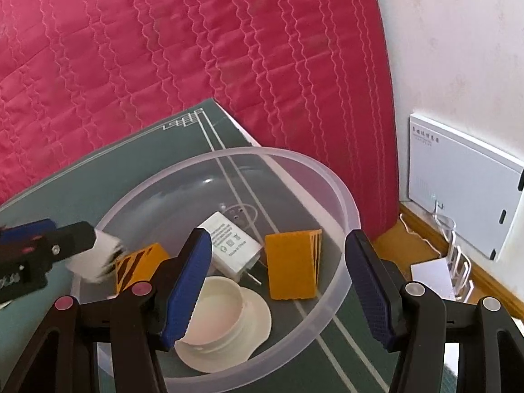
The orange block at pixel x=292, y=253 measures 33 mm across.
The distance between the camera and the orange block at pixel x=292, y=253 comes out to 167 mm.
